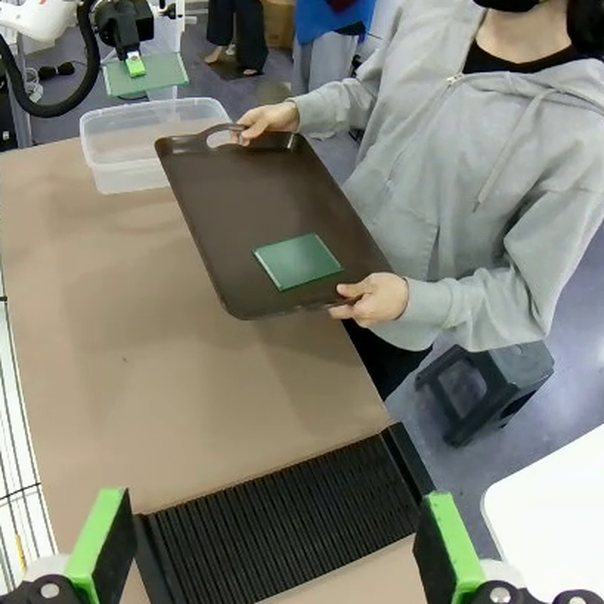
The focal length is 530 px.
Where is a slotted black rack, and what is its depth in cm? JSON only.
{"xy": [219, 551], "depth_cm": 73.9}
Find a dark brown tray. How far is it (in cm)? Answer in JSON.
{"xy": [265, 192], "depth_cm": 86.7}
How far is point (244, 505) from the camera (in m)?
0.780
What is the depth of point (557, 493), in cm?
88.8
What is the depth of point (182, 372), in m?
0.893
